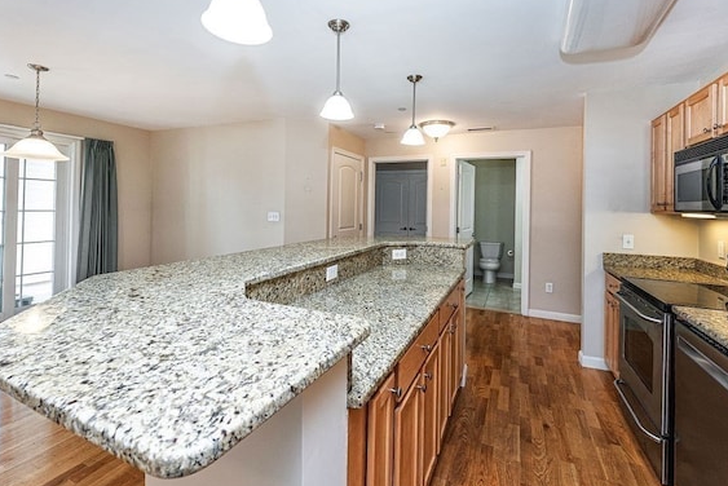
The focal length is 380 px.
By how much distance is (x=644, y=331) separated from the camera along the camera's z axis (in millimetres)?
2027

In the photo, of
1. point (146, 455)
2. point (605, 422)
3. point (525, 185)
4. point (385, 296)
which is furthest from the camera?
point (525, 185)

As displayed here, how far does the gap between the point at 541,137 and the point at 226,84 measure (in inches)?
138

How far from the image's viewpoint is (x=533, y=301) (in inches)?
181

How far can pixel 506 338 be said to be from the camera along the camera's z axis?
153 inches

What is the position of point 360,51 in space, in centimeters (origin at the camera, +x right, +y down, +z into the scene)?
(-2, -126, 246)

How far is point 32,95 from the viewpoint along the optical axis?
360 cm

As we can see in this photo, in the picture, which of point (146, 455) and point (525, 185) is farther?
point (525, 185)

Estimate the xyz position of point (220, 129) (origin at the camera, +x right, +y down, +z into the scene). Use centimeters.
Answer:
(-175, -138, 459)

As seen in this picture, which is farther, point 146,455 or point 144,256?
point 144,256

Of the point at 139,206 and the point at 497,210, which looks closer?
the point at 139,206

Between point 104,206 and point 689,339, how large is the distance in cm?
549

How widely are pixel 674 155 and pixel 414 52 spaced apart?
1.84 metres

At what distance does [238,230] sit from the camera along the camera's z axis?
15.0ft

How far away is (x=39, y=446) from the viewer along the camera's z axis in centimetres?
203

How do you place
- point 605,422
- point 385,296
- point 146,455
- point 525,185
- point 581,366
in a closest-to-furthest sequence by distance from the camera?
1. point 146,455
2. point 385,296
3. point 605,422
4. point 581,366
5. point 525,185

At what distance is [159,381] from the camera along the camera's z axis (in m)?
0.55

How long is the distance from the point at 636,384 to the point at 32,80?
500cm

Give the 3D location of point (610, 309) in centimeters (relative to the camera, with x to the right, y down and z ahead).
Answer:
(190, 51, 289)

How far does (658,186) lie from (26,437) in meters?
4.36

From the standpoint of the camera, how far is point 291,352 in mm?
680

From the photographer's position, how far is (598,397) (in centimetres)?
266

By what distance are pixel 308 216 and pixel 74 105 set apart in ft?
8.68
